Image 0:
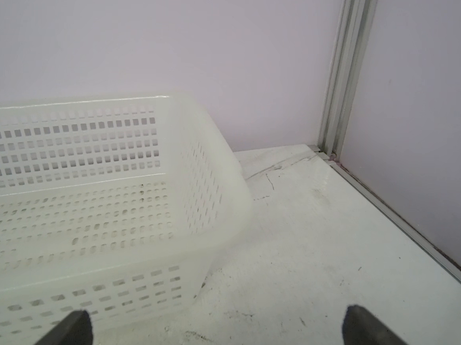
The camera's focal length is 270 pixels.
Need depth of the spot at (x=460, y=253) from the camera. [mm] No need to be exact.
311 mm
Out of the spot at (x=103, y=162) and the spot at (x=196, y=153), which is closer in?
the spot at (x=196, y=153)
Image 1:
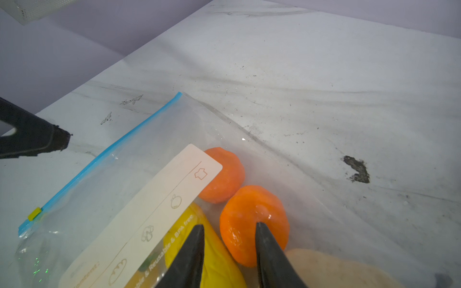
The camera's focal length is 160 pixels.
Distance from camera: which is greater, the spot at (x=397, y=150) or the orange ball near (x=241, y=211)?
the spot at (x=397, y=150)
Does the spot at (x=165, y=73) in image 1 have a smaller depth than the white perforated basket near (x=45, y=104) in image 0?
no
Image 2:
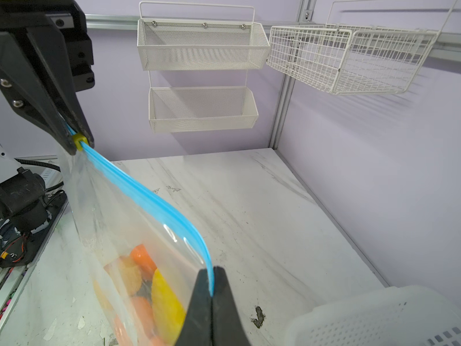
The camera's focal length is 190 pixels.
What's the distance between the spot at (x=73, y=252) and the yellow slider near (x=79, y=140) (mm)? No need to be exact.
402 mm
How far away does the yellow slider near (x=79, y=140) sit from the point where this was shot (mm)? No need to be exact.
133 mm
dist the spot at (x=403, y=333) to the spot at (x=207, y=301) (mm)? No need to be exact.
437 mm
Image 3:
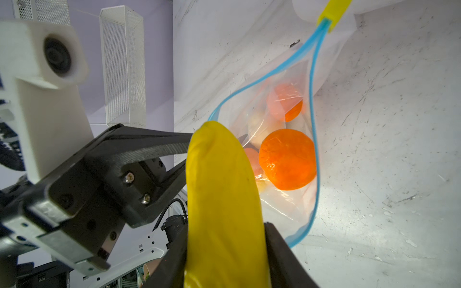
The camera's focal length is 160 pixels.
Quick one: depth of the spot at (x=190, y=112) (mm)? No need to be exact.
589 mm
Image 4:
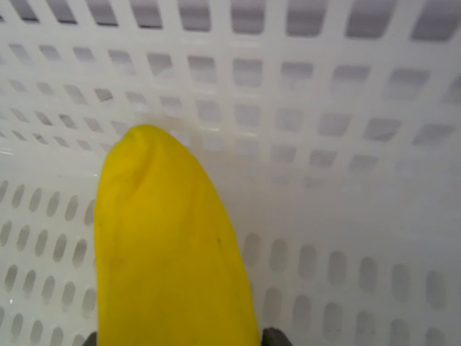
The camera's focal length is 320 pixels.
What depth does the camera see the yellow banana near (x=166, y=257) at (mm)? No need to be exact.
78 mm
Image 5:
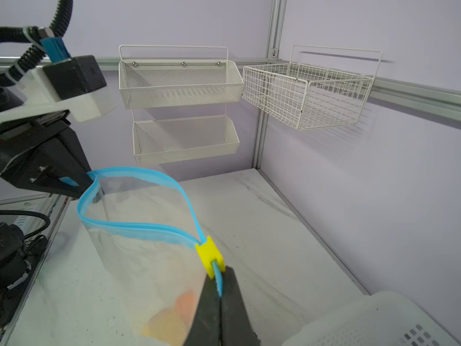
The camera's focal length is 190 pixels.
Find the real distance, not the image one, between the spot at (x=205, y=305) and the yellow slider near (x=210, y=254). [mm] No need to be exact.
22 mm
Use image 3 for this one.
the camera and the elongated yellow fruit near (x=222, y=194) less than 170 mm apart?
yes
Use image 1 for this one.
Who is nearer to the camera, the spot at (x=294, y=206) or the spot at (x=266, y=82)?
the spot at (x=294, y=206)
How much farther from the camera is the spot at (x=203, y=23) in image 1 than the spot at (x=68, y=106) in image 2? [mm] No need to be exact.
303 mm
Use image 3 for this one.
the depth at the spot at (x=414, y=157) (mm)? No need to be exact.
197 mm
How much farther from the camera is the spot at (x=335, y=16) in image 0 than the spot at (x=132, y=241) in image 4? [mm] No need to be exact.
335 mm
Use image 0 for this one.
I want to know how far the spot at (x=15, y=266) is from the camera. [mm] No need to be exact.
234 mm
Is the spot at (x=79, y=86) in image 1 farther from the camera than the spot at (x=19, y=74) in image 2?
yes
